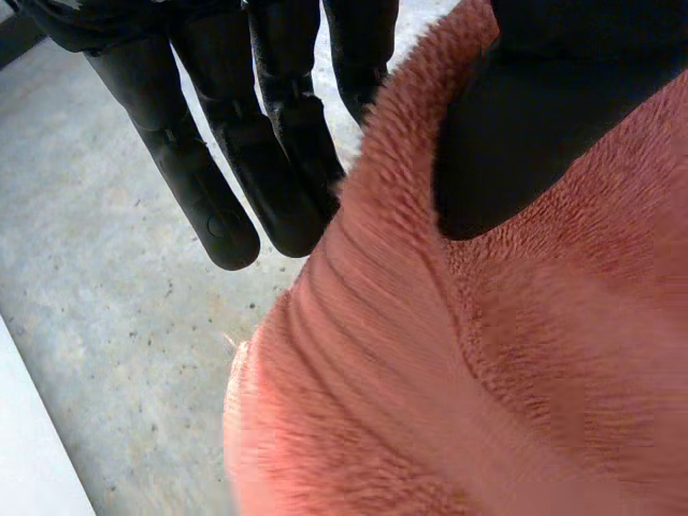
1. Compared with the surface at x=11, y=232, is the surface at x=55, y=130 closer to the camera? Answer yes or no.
no
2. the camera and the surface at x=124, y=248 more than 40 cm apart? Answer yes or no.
yes
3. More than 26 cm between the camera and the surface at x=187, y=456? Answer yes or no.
yes
